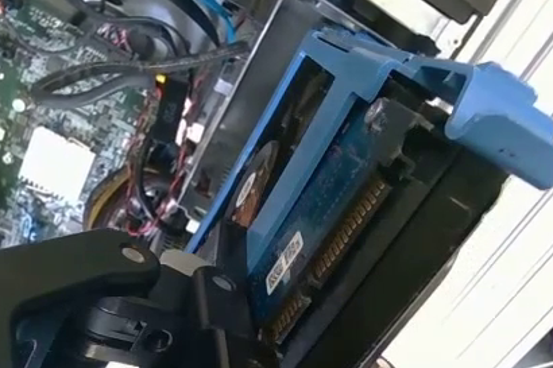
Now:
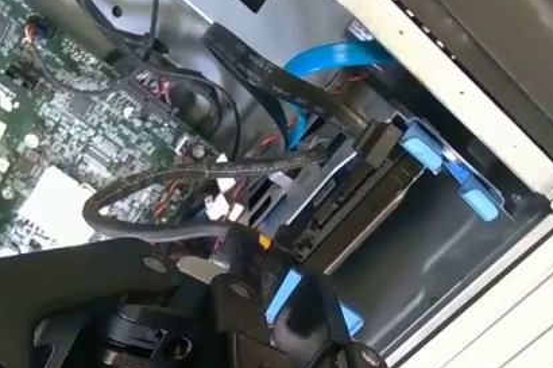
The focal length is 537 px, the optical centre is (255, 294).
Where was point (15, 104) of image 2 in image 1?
[0, 75]
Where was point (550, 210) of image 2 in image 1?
[438, 50]
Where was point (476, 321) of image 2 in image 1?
hidden
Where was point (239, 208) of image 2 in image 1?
[198, 127]
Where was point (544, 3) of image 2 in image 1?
out of view
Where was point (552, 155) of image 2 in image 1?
out of view
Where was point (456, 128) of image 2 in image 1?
out of view
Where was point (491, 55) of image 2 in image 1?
out of view
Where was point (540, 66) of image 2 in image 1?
out of view
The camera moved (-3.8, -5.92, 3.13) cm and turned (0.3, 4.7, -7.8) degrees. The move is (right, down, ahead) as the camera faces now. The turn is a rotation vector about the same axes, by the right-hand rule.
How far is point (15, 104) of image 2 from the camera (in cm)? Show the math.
Match in image 1: (0, 75)
Lens distortion: small
Corrected for the turn = (0, 75) rotated by (-0.3, -4.7, 7.8) degrees = (-22, 32)
Disparity in y = 32 - 104 = -72 px
Pixels from centre = 32 - 294 = -262 px
Depth = (focal length * move down - pixels from centre * move ahead) / disparity = (537 * (-5.92) - (-262) * 3.13) / (-72) = (-3179.04 - (-820.06)) / (-72) = -2358.98 / (-72) = 32.8 cm
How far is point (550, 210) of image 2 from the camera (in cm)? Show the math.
Match in image 1: (438, 50)
Lens distortion: small
Corrected for the turn = (438, 50) rotated by (-0.3, -4.7, 7.8) degrees = (420, 83)
Disparity in x = 420 - 550 = -130 px
Pixels from centre = 420 - 255 = 165 px
Depth = (focal length * move right - pixels from centre * move ahead) / disparity = (537 * (-3.8) - 165 * 3.13) / (-130) = (-2040.6 - 516.45) / (-130) = -2557.05 / (-130) = 19.7 cm
